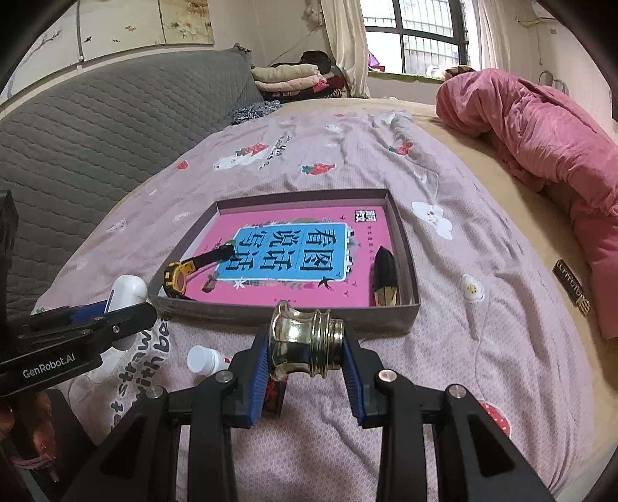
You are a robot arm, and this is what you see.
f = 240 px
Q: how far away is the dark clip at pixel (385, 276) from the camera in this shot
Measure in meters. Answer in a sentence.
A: The dark clip at pixel (385, 276) appears at a camera distance of 0.222 meters.
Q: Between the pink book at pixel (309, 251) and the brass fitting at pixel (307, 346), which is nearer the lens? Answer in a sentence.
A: Between the brass fitting at pixel (307, 346) and the pink book at pixel (309, 251), the one more in the foreground is the brass fitting.
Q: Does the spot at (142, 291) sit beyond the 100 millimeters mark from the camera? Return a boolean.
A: True
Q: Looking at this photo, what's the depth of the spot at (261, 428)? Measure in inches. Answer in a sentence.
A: Measured from the camera, the spot at (261, 428) is 6.6 inches away.
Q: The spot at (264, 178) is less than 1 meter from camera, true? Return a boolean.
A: True
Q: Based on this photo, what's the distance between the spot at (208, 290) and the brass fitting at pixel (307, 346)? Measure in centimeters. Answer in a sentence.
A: The direct distance between the spot at (208, 290) and the brass fitting at pixel (307, 346) works out to 21.5 centimeters.
